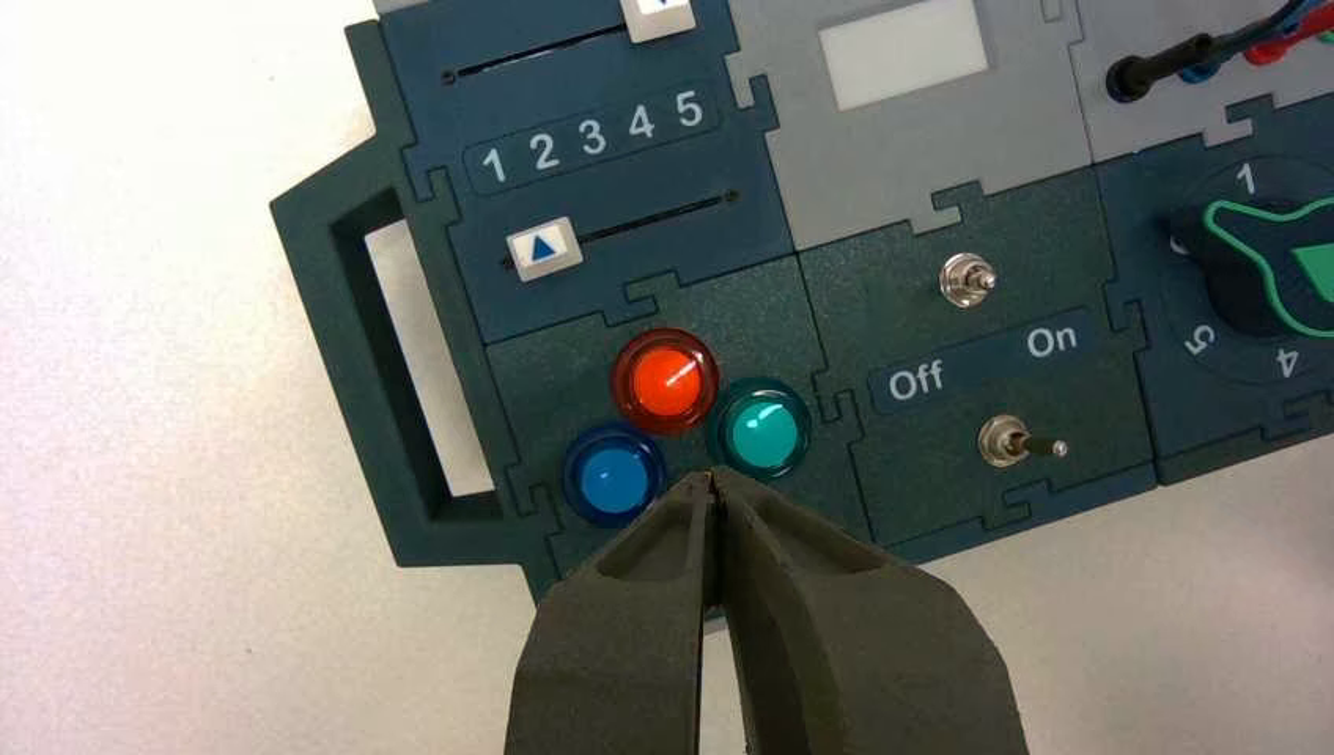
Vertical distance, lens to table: 29 cm
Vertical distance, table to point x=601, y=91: 8 cm
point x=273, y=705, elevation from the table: 0 cm
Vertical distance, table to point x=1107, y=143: 8 cm
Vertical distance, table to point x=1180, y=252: 9 cm
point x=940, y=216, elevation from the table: 8 cm
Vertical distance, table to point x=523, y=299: 8 cm
